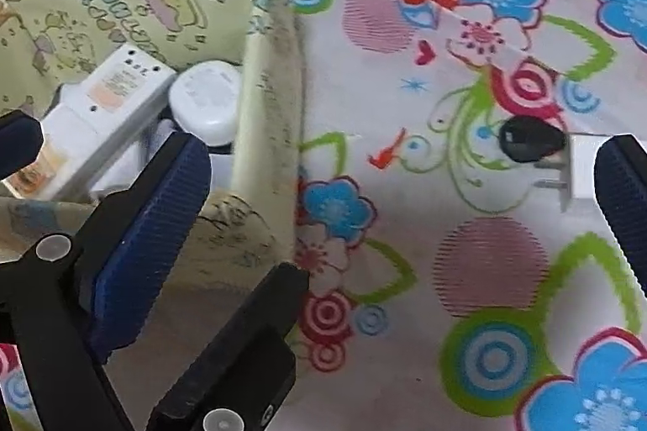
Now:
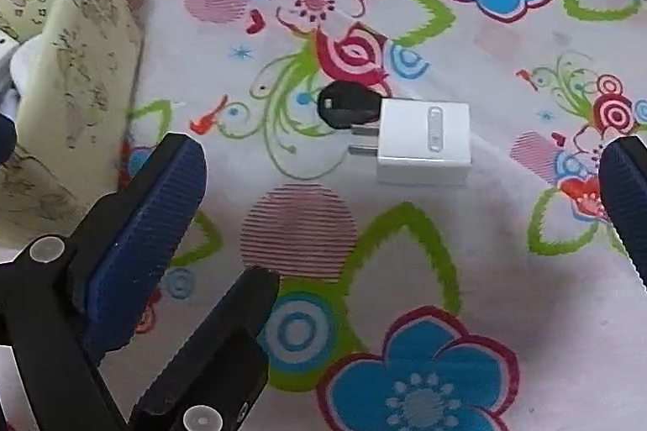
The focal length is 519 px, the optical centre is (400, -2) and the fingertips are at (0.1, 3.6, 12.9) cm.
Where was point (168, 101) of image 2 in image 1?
[342, 133]
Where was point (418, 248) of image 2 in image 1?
[603, 275]
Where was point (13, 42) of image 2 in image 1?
[168, 70]
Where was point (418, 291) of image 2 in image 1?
[604, 315]
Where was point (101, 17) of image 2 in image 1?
[285, 51]
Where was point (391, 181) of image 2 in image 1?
[575, 212]
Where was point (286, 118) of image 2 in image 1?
[468, 152]
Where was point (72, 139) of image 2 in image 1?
[275, 183]
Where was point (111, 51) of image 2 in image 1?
[291, 85]
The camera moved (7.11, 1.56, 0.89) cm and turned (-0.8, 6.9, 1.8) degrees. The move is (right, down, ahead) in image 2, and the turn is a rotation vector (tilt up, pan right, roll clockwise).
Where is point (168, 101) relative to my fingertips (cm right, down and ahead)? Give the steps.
Same point in image 1: (342, 133)
Lens distortion: too large to triangulate
Depth by eye: about 28.3 cm
Right of the camera: about -13.9 cm
Down from the camera: about 6.1 cm
Offset = (right, down, depth) - fingertips = (-13.9, 6.1, 28.3) - (0.1, 3.6, 12.9) = (-14.0, 2.5, 15.4) cm
Between the fingers? no
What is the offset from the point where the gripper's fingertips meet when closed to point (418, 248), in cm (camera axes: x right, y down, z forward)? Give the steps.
Same point in image 1: (603, 275)
Lens distortion: too large to triangulate
Depth by eye: about 22.6 cm
Right of the camera: about 0.9 cm
Down from the camera: about 11.9 cm
Offset = (right, down, depth) - fingertips = (0.9, 11.9, 22.6) - (0.1, 3.6, 12.9) = (0.8, 8.3, 9.7) cm
Between the fingers? no
